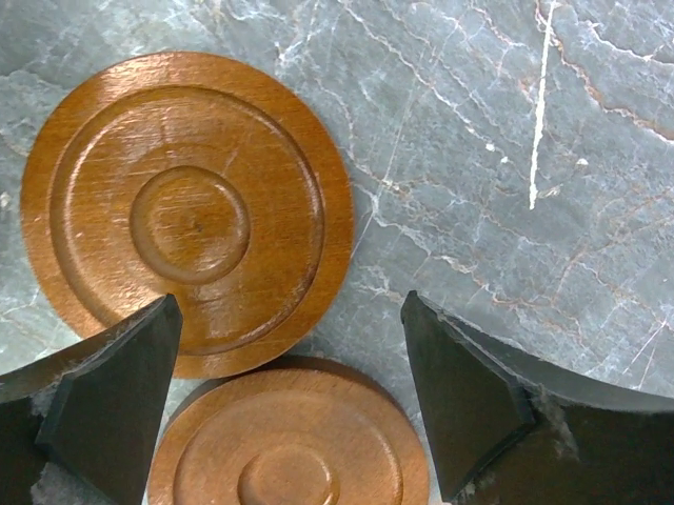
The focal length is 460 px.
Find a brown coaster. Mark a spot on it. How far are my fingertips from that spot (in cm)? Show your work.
Where the fingertips would meet: pixel (290, 305), depth ~ 15.0 cm
Brown coaster: pixel (187, 194), depth ~ 15.4 cm
Ahead = object depth - fingertip depth = 15.4 - 15.0 = 0.4 cm
Right of the fingertips ~ -3.5 cm
Down from the fingertips ~ -3.7 cm
Distance = sqrt(ahead**2 + right**2 + down**2) = sqrt(0.4**2 + (-3.5)**2 + (-3.7)**2) = 5.1 cm
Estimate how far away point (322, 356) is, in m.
0.175
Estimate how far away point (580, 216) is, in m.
0.167
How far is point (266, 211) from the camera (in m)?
0.154
